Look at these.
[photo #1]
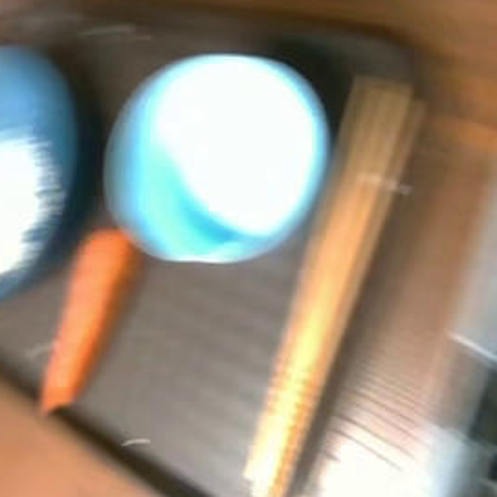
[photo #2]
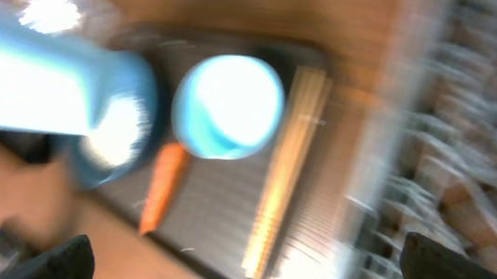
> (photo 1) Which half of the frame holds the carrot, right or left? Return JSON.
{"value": "left"}
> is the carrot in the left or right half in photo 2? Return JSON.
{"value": "left"}
